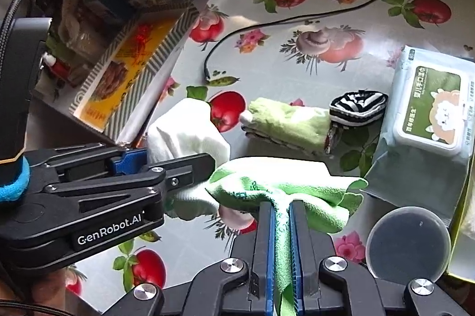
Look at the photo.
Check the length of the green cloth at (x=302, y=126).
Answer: Around 0.096 metres
